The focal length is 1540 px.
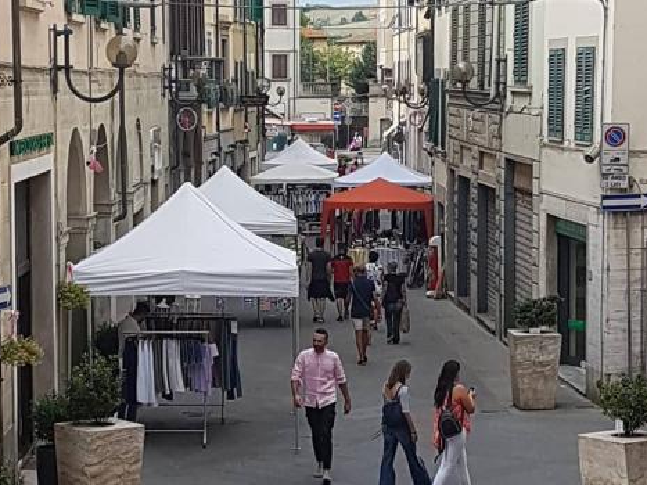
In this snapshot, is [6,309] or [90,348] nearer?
[6,309]

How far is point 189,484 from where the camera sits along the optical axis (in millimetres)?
15033

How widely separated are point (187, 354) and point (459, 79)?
10136mm

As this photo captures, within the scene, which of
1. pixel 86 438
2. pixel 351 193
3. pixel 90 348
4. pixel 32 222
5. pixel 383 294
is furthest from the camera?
pixel 351 193

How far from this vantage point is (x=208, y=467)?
623 inches

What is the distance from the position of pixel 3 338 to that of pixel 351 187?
2339 centimetres

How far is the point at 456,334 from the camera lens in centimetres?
2722

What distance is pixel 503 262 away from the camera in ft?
84.3

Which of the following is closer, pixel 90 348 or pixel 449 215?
pixel 90 348

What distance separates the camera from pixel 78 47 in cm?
1870

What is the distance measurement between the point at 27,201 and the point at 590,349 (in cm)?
765

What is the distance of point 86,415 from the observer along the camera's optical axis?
536 inches

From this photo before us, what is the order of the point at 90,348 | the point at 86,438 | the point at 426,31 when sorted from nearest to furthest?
the point at 86,438
the point at 90,348
the point at 426,31

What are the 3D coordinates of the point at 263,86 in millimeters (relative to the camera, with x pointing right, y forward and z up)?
(-2079, 53855, 5439)

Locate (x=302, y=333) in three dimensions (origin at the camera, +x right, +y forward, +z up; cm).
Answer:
(-37, 2744, -161)

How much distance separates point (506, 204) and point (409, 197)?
670cm

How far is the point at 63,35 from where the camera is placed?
54.8 ft

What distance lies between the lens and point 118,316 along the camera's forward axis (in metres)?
24.5

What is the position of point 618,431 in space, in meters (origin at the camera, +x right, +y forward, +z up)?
(2.61, 13.69, -1.67)

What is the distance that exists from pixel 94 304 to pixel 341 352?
457 centimetres

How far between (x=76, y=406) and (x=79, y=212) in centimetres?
638

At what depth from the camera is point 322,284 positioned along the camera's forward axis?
92.7 feet

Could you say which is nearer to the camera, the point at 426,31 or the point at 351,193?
the point at 351,193
